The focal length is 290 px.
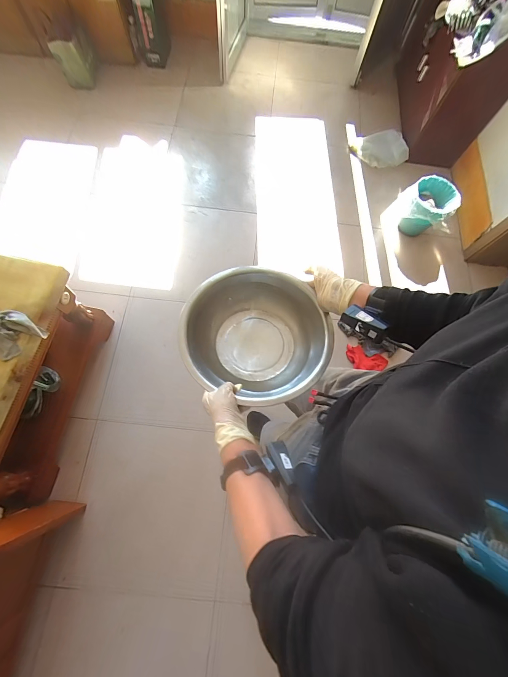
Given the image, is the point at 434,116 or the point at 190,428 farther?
the point at 434,116

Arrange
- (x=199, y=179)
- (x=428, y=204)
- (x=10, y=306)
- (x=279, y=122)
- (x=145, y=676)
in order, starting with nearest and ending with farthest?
1. (x=10, y=306)
2. (x=145, y=676)
3. (x=428, y=204)
4. (x=199, y=179)
5. (x=279, y=122)

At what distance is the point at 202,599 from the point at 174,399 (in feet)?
2.387

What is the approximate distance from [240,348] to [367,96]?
242.1 cm

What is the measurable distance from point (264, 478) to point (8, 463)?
110.6cm

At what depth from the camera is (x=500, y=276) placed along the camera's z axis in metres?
1.461

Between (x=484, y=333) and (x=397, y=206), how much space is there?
1.597 meters

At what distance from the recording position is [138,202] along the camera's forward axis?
1.676m

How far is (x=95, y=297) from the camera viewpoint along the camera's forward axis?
1329mm

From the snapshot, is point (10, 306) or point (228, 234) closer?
point (10, 306)

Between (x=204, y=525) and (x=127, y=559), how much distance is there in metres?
0.294

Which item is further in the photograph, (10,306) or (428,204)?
(428,204)

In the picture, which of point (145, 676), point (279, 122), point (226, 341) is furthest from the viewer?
point (279, 122)

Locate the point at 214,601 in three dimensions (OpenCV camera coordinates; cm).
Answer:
(-14.0, 94.1, 102.5)

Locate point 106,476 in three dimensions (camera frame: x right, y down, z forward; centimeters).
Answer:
(-59.5, 55.6, 114.9)

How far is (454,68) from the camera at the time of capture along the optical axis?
4.348 feet

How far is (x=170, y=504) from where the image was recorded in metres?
1.161

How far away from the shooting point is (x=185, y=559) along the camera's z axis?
1086 mm

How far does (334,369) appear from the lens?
679 mm

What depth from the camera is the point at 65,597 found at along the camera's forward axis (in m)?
1.005

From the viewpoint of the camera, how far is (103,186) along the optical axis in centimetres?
178.4

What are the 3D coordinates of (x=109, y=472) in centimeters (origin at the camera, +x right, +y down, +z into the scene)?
(-58.5, 54.2, 115.4)

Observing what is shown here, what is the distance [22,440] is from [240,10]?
274.4cm
